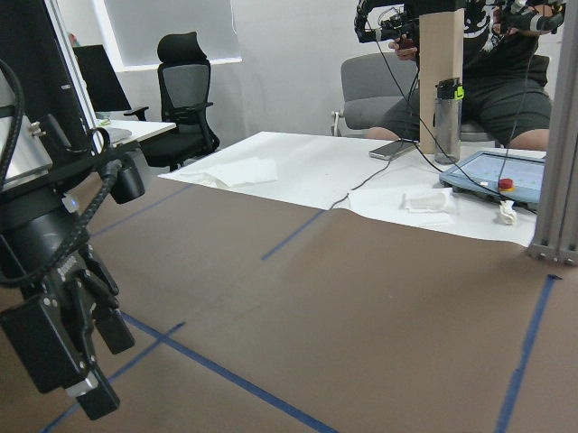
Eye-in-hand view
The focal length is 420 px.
Can you tell how much farther the camera is from the spot at <114, 372> than from the spot at <477, 367> in m? Return JSON. Answer: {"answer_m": 0.089}
Is the spot at <129, 315> more in the foreground than the spot at <554, 143>? Return JSON. Answer: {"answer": false}
So how far away from us is the spot at <37, 219> in this picture in m? Return JSON. Answer: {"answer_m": 0.302}
Can you tell me whether the spot at <111, 299> or the spot at <495, 283> is closer to the camera? Return JSON. Answer: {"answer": "spot at <111, 299>"}
